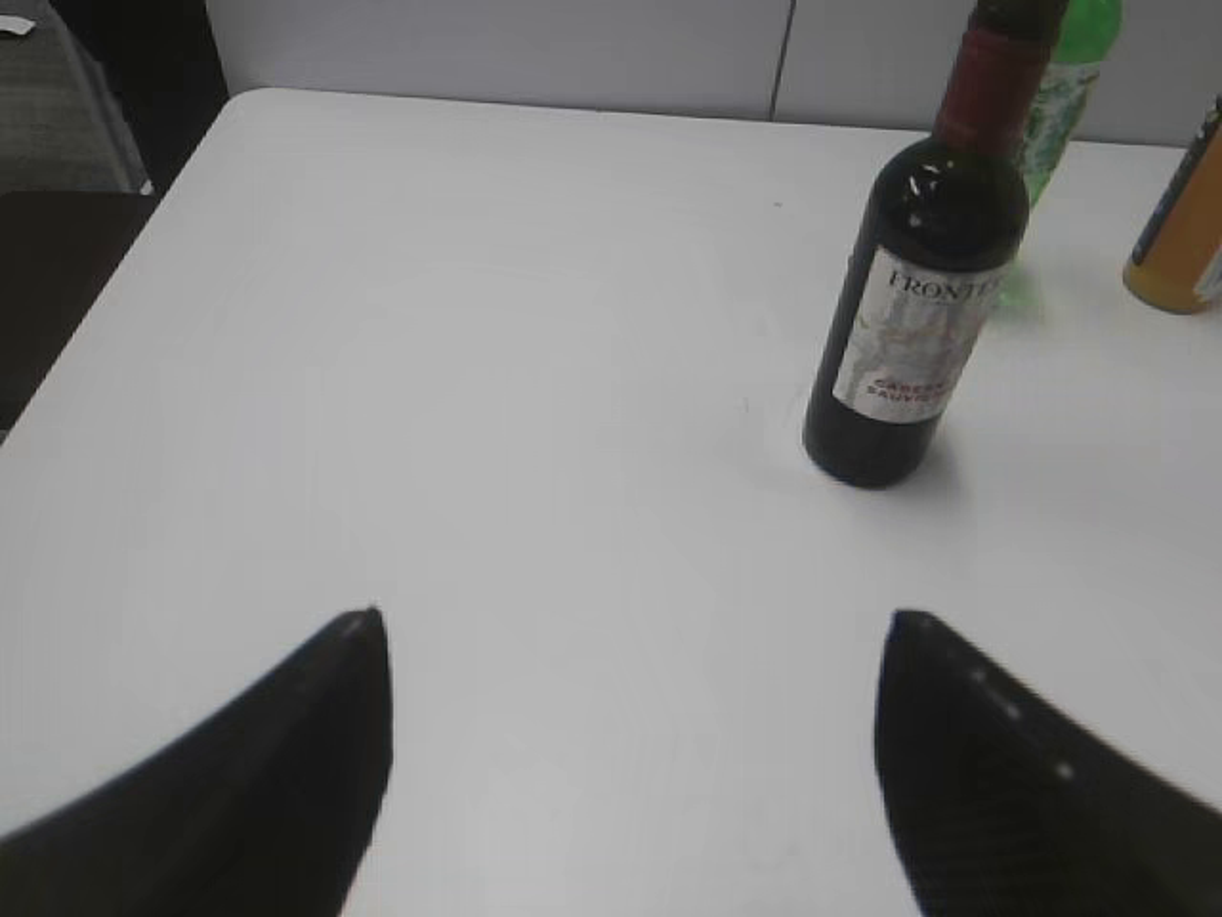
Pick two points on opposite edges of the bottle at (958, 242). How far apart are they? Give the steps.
Real span ≈ 5.7 cm
Endpoints: (867, 206), (1009, 263)
Span in pixels = √((1009 - 867)² + (263 - 206)²) = 153 px
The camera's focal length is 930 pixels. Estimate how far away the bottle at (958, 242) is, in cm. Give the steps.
Depth = focal length · real span / span in pixels = 930 · 5.7 / 153 = 34.6 cm
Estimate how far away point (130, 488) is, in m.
0.443
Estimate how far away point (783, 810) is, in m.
0.351
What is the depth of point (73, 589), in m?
0.404
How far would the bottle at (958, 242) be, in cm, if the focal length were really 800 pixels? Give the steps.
Depth = focal length · real span / span in pixels = 800 · 5.7 / 153 = 29.8 cm
